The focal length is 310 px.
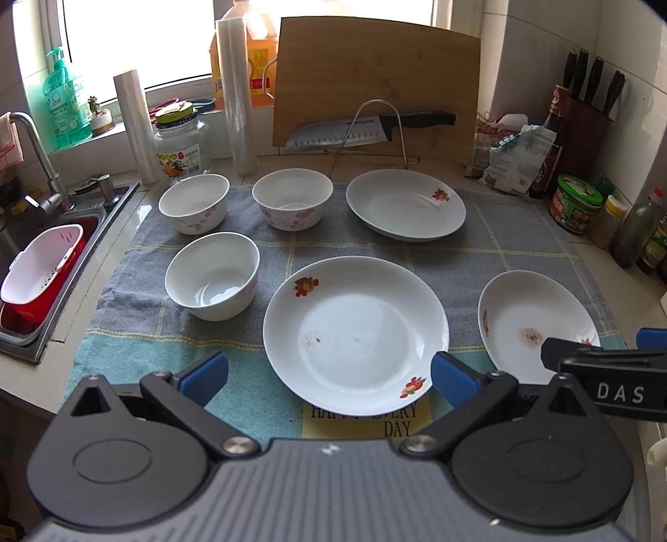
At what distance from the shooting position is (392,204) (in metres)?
0.48

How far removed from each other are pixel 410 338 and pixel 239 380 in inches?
6.98

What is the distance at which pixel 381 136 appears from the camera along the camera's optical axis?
482 mm

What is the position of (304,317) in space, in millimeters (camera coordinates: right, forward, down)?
(-27, 323, 40)

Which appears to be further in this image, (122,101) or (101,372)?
(122,101)

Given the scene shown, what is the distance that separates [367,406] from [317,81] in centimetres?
49.0

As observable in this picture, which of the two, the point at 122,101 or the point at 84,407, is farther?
the point at 122,101

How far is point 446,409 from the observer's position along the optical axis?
26.2cm

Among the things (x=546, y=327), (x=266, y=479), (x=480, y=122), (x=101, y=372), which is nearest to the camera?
(x=266, y=479)

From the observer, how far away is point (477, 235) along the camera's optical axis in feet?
1.46

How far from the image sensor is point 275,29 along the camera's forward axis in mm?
427

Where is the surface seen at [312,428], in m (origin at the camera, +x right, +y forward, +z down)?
(-0.016, 0.253, 0.132)

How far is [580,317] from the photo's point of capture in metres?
0.31

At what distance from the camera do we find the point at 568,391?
0.07 meters

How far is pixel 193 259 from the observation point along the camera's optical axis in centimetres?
35.0

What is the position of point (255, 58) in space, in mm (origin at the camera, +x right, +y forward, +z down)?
(-140, 456, -406)

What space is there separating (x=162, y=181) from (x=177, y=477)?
652mm

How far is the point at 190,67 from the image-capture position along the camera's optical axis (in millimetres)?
567

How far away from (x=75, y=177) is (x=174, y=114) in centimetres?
43.7

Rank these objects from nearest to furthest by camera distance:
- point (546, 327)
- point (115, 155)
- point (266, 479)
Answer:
point (266, 479) → point (546, 327) → point (115, 155)

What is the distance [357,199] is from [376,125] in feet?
0.46

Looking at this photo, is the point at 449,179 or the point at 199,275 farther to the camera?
the point at 449,179

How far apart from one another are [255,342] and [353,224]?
23.2 centimetres
